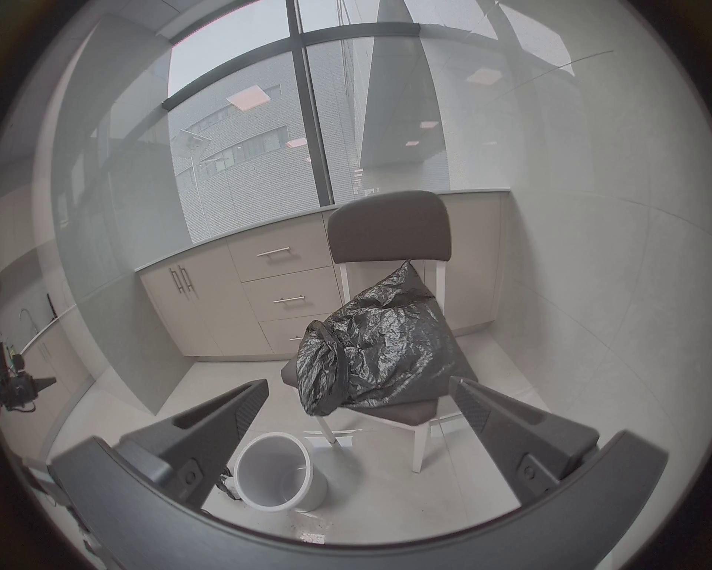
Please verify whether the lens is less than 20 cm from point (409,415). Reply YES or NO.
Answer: NO.
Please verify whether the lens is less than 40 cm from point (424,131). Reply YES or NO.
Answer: NO.
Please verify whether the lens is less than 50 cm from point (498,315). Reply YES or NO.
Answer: NO.
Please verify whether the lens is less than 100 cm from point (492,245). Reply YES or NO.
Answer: YES.
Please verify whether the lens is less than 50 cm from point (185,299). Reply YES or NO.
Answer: NO.
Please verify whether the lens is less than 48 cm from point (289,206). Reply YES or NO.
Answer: NO.
